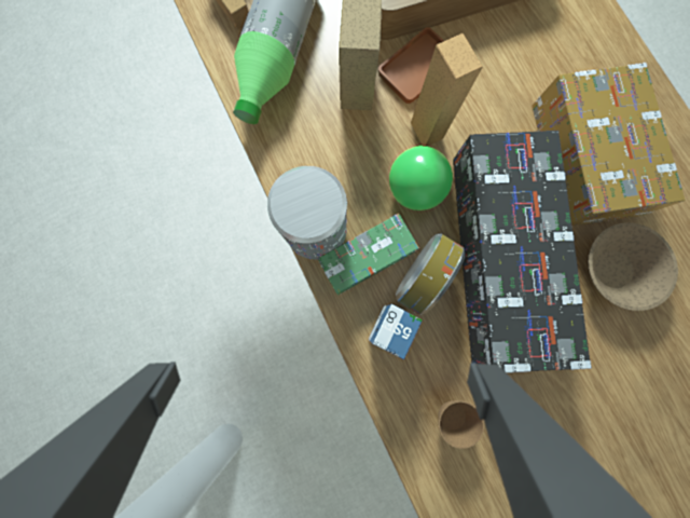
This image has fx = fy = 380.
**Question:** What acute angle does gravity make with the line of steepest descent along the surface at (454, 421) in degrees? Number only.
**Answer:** 90

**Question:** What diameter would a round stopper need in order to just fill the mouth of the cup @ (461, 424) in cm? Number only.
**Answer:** 4.4

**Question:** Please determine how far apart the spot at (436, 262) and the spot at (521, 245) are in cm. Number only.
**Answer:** 9.5

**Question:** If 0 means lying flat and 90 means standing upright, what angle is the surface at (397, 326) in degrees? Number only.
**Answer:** 0

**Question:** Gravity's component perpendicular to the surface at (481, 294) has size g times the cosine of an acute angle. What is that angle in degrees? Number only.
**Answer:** 89

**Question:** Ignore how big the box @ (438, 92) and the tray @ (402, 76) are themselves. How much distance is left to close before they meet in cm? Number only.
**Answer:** 2.3

